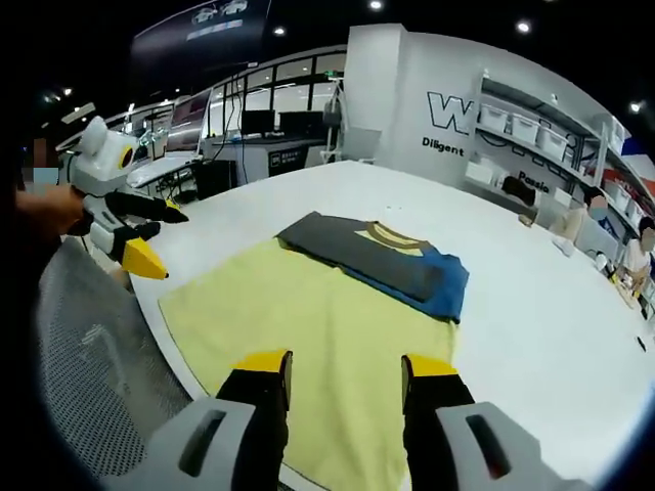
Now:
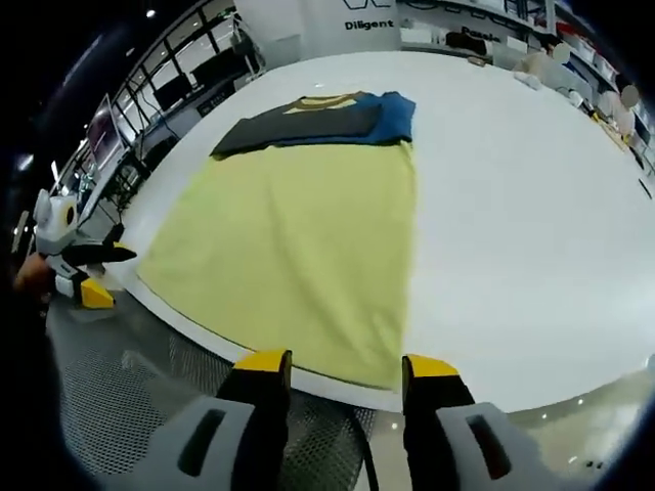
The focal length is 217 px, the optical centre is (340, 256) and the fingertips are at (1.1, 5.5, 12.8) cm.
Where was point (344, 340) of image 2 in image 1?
[358, 469]
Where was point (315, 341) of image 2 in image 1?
[332, 465]
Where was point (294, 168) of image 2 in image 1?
[355, 308]
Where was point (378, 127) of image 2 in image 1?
[435, 296]
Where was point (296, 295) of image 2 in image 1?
[328, 425]
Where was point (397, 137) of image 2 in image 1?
[449, 317]
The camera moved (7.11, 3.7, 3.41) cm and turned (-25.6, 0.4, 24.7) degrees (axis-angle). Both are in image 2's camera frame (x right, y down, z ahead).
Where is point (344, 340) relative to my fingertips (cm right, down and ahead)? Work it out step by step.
In image 1: (358, 469)
Lens distortion: too large to triangulate
Depth by eye ≈ 13.9 cm
Right of the camera ≈ 0.3 cm
Down from the camera ≈ 5.6 cm
From the fingertips = (right, down, depth) − fingertips = (0.3, 5.6, 13.9) − (1.1, 5.5, 12.8) = (-0.8, 0.1, 1.1) cm
Between the fingers? maybe
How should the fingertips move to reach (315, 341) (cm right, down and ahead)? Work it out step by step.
In image 1: (332, 465)
Lens distortion: too large to triangulate
Depth by eye ≈ 14.2 cm
Right of the camera ≈ -1.7 cm
Down from the camera ≈ 5.9 cm
From the fingertips = (right, down, depth) − fingertips = (-1.7, 5.9, 14.2) − (1.1, 5.5, 12.8) = (-2.8, 0.4, 1.4) cm
Between the fingers? maybe
